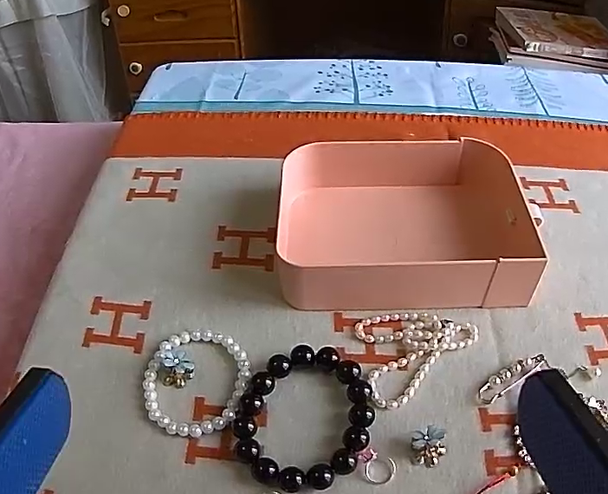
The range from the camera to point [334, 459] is 279 mm.
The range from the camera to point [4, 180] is 671 mm.
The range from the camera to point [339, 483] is 279 mm.
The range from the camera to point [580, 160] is 462 mm.
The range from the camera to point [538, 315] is 349 mm.
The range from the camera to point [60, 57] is 1204 mm.
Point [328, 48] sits 1486 mm from the camera.
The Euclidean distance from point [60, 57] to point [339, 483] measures 1284 mm.
